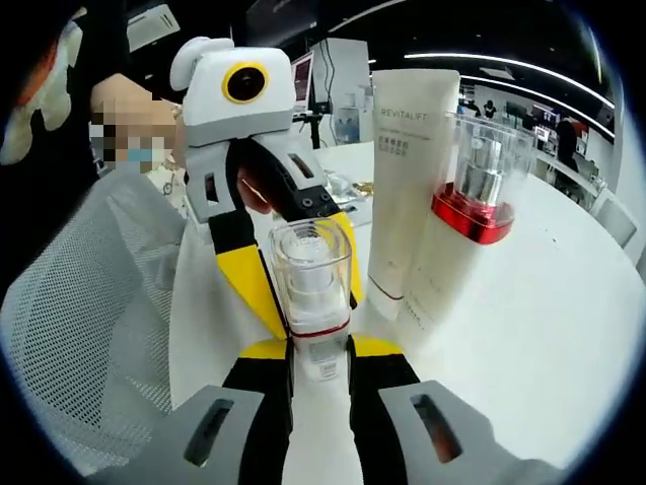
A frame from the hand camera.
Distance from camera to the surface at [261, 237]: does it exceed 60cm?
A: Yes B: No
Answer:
B
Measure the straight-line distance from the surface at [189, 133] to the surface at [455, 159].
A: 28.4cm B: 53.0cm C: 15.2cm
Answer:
C
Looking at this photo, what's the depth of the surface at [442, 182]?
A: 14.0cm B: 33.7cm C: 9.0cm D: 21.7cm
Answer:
C
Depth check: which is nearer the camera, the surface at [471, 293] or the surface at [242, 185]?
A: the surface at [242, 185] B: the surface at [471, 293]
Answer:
B
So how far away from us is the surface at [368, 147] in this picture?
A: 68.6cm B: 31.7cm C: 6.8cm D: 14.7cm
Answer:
A
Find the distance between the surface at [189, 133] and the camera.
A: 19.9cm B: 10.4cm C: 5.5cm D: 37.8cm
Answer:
B
